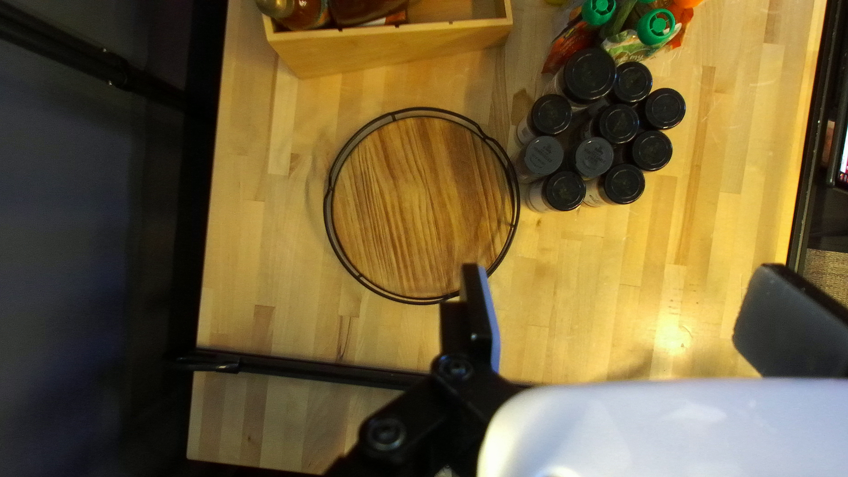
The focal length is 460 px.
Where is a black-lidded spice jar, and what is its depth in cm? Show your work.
Location: (558, 191)
Opposite edges: (554, 174), (556, 210)
Size in pixels = √((556 − 554)² + (210 − 174)²) = 36 px
Real size ≈ 3.9 cm
Distance from the camera = focal length × real size / size in pixels = 460 × 3.9 / 36 = 49.8 cm
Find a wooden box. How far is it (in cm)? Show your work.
Location: (452, 27)
Opposite edges: (273, 48), (512, 23)
Size in pixels = √((512 − 273)² + (48 − 23)²) = 240 px
Real size ≈ 26.9 cm
Distance from the camera = focal length × real size / size in pixels = 460 × 26.9 / 240 = 51.6 cm
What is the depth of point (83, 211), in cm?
59.7
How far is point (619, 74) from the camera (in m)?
0.492
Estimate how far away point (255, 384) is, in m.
0.628
